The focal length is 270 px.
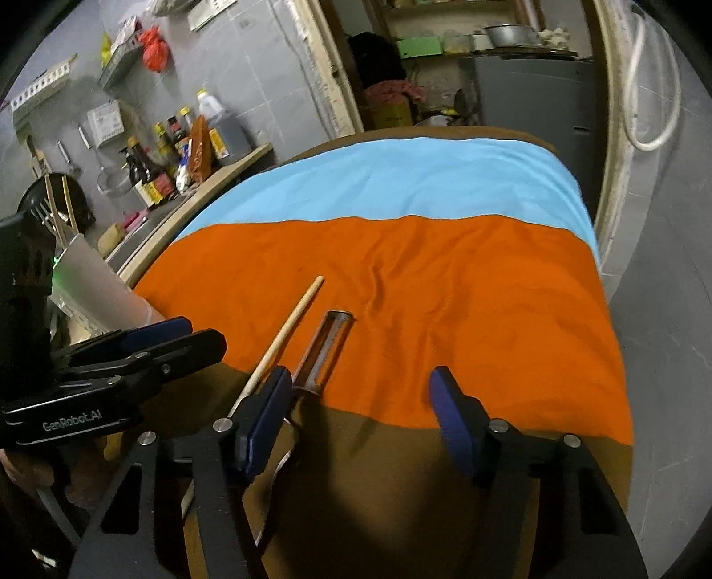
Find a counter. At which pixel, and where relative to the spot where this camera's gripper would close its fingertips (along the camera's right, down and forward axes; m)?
(209,187), offset (-0.349, -0.301, 0.407)

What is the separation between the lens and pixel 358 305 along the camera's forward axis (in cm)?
16.6

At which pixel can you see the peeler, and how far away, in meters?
[327,350], 0.147 meters

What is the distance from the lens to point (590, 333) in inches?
4.37

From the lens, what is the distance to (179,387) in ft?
0.53

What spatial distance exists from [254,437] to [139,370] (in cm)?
7.0

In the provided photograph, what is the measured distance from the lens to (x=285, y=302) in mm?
185

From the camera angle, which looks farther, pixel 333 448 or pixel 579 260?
pixel 579 260

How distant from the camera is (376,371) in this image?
0.13 meters

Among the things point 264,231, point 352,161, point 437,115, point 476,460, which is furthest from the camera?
point 437,115

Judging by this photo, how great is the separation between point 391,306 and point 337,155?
0.801 feet

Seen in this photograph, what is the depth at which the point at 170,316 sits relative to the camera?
226 mm

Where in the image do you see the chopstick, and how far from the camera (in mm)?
(289,328), 164 mm

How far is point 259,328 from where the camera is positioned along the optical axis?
175mm

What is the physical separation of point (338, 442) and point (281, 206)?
24.6cm

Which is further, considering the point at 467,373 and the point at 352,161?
the point at 352,161

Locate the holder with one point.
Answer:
[96,285]

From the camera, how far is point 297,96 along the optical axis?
0.54m

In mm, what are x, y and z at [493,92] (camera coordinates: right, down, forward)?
(446, -683, 619)

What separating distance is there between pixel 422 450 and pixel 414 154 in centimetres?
27.6

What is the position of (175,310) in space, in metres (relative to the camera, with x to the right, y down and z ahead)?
(-0.182, 0.010, 0.228)
